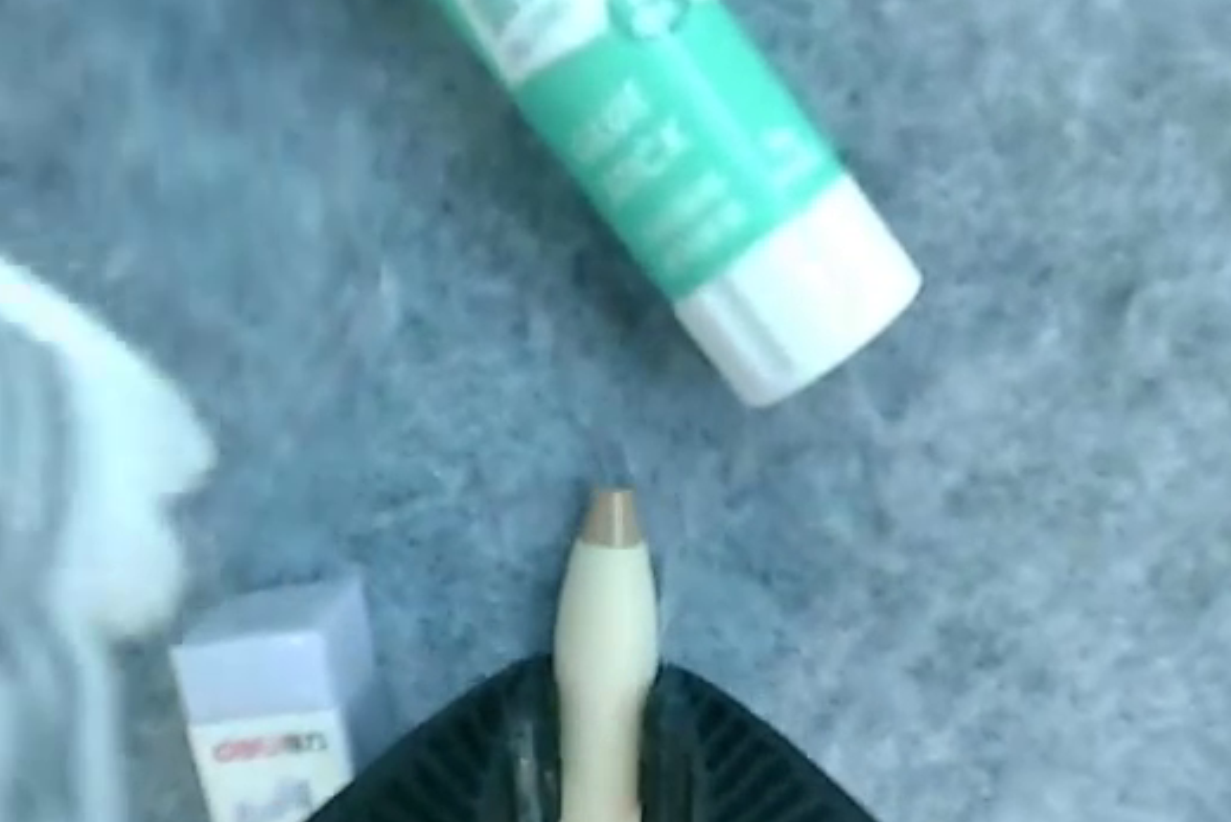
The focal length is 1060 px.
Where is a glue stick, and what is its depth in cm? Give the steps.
Location: (647, 129)
Edge pixels: (570, 173), (747, 37)
Size in pixels = √((747 − 570)² + (173 − 37)²) = 223 px
Real size ≈ 1.9 cm
Depth = focal length × real size ÷ size in pixels = 1060 × 1.9 ÷ 223 = 9.0 cm
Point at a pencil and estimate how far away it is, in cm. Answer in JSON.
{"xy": [602, 576], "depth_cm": 11.4}
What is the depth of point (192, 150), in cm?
10.6
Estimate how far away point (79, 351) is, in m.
0.111
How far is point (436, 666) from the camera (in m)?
0.121
